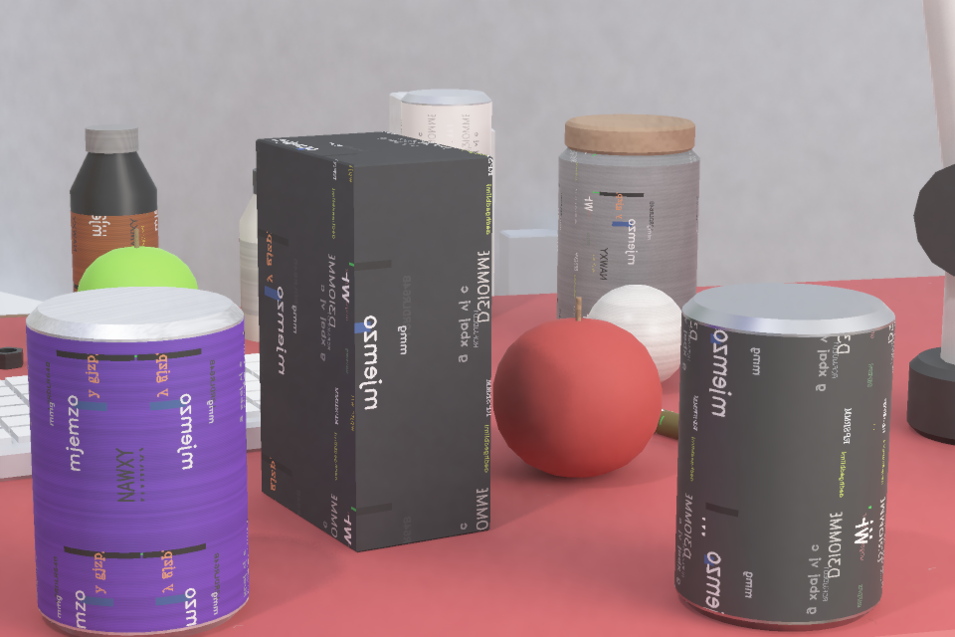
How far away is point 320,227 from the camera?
78.4cm

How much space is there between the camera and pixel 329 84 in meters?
4.521

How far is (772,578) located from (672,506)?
0.499 ft

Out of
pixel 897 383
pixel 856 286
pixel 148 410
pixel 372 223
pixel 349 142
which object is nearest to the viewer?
pixel 148 410

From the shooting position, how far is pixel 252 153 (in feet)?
15.541

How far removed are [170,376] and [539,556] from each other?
0.182 m

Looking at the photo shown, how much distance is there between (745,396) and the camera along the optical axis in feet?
2.257

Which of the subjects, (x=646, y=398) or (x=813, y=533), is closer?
(x=813, y=533)

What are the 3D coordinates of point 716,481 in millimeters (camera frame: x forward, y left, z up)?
(700, -82, -56)

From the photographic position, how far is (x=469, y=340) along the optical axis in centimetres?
79.2

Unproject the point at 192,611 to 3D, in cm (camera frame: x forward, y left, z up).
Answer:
(69.2, 9.7, -9.9)

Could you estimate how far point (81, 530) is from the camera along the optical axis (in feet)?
2.237

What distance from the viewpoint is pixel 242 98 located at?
4732 millimetres

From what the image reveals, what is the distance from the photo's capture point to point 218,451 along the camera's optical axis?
689 mm

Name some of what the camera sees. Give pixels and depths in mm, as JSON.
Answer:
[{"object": "box", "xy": [375, 334], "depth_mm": 771}]

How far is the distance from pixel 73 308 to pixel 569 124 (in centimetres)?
46.3

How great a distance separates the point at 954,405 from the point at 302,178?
33.3cm

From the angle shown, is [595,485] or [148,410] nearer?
[148,410]
